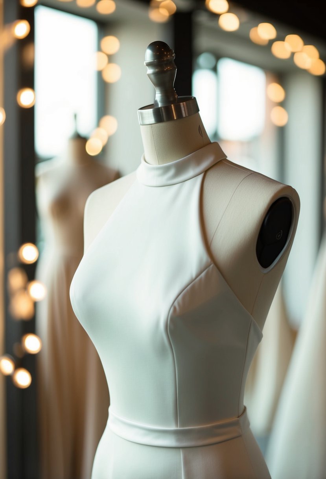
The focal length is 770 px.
Measured across, the metal finial @ 164,88 comes to 9 cm.
The real-world length of the metal finial @ 164,88 comes to approximately 13 cm.
In real life, the high collar @ 179,166 is about 15 cm long.
